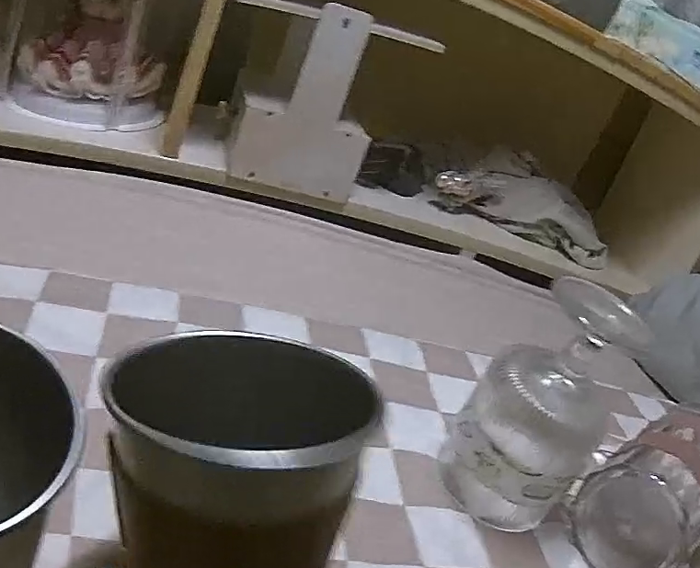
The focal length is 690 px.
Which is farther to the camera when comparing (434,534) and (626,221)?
(626,221)

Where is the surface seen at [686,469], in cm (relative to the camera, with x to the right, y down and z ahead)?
(18.2, 9.0, 32.7)

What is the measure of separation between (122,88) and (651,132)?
0.789 meters

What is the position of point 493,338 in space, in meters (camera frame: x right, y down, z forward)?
(0.132, 0.047, 0.622)

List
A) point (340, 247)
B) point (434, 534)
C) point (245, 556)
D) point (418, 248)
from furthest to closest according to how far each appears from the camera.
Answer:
point (418, 248), point (340, 247), point (434, 534), point (245, 556)

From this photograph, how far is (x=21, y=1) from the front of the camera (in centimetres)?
66.2

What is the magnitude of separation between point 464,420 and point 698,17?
39.59 inches

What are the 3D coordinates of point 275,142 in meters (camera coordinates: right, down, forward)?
(-0.072, -0.145, 0.683)

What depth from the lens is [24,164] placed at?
598mm

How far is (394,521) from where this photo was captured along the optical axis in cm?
31.9

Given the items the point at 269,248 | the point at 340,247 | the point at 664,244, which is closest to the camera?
the point at 269,248

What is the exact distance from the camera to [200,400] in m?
0.212

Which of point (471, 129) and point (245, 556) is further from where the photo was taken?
point (471, 129)

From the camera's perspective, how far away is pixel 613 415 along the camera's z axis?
498 mm

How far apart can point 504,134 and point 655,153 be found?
24.4 cm

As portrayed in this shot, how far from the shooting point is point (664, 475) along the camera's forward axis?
0.319 m

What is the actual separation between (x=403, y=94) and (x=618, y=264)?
0.403m

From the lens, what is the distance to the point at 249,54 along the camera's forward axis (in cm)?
86.8

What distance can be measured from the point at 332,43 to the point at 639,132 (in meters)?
0.627

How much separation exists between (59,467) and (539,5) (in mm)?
666

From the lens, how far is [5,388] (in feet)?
0.591

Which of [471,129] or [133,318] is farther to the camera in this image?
[471,129]

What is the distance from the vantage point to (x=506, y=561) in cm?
32.4
